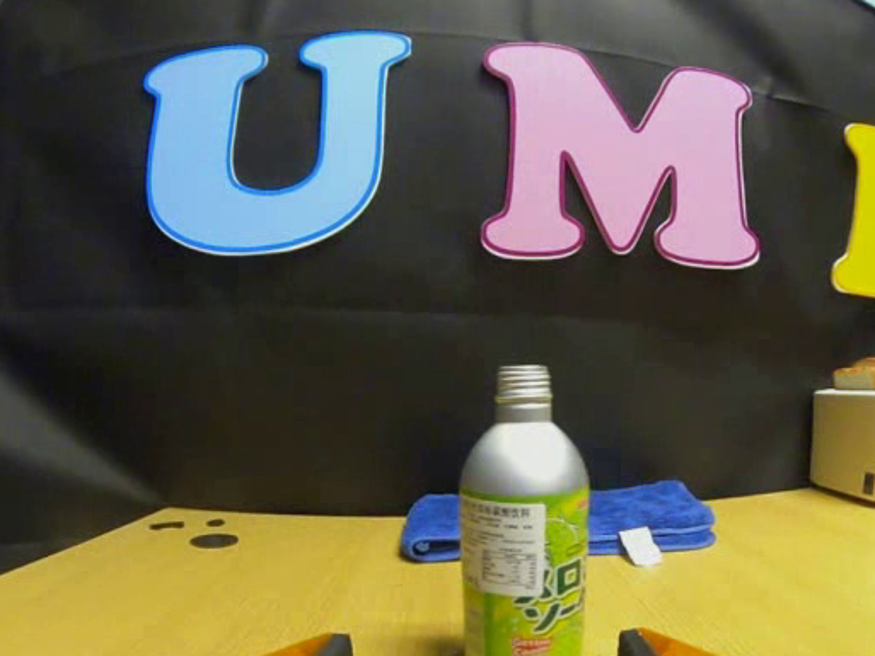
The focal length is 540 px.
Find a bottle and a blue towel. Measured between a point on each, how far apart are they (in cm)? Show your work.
Bottle: pixel (526, 479), depth ≈ 24.0 cm
Blue towel: pixel (655, 505), depth ≈ 60.0 cm
Gap in the image plane ≈ 21.2 cm
Depth gap = 60.0 - 24.0 = 36.0 cm
Straight-line distance = sqrt(gap in the image plane^2 + depth gap^2) = sqrt(21.2^2 + 36.0^2) = 41.8 cm
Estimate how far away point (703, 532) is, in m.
0.53
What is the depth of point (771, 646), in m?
0.29
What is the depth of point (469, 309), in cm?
61.9
